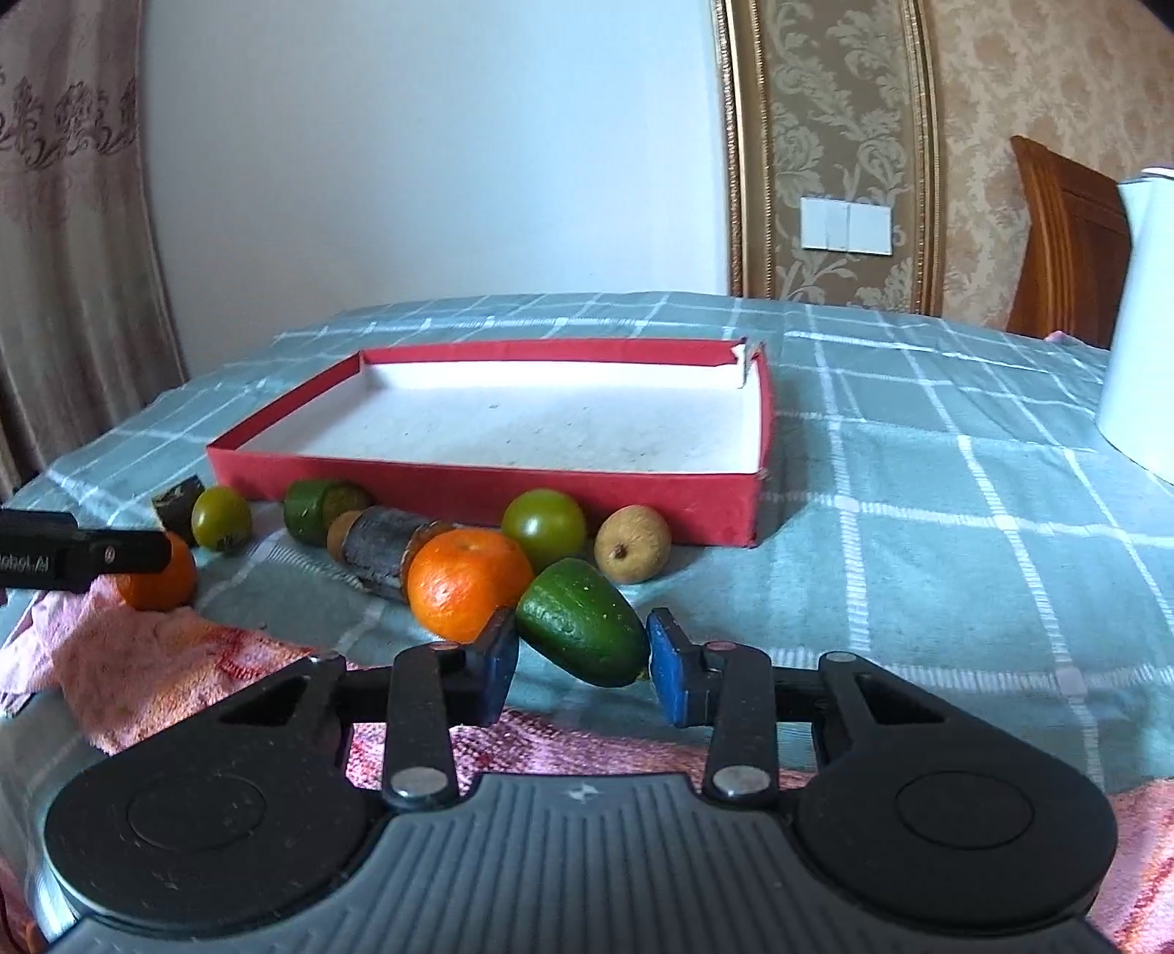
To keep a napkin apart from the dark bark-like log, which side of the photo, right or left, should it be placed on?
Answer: right
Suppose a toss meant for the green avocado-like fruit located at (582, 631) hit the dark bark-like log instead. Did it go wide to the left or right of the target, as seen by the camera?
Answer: left
